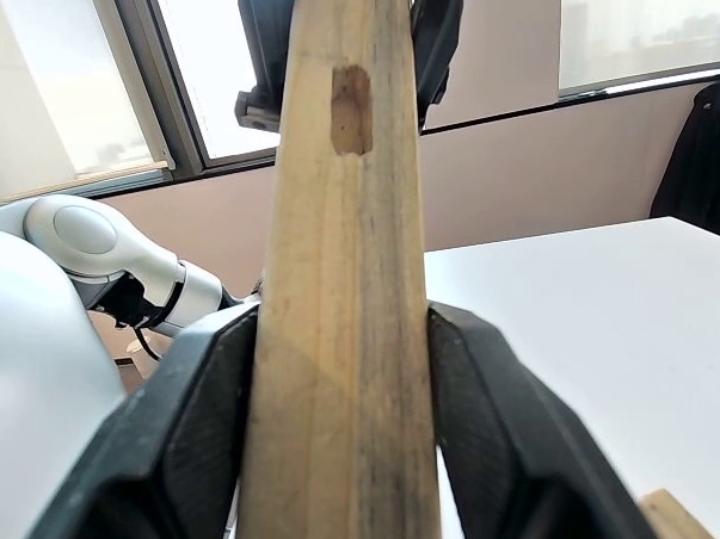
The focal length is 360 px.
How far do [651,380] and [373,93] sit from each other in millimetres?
479

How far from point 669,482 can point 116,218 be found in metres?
0.52

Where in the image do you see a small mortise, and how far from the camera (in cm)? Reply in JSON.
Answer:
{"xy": [351, 107], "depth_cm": 11.4}

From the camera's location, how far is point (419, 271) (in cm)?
9.5

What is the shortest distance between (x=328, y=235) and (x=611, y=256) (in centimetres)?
76.2

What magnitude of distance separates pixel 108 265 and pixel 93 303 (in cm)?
4.0

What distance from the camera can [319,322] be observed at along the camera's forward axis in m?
0.09

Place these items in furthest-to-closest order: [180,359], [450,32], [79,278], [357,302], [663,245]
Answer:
[663,245] → [79,278] → [450,32] → [357,302] → [180,359]

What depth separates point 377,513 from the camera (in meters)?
0.07

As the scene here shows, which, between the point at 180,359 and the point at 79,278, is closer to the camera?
the point at 180,359

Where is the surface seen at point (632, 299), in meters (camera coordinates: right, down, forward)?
(0.412, 0.047, 0.559)

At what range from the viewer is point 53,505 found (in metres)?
0.05

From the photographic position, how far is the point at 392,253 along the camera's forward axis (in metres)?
0.10

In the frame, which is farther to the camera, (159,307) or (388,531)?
(159,307)

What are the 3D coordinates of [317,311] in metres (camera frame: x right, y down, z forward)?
(-0.010, 0.010, 0.087)

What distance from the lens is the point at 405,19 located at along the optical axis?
130 millimetres

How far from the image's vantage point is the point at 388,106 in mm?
114

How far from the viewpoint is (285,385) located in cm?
7.9
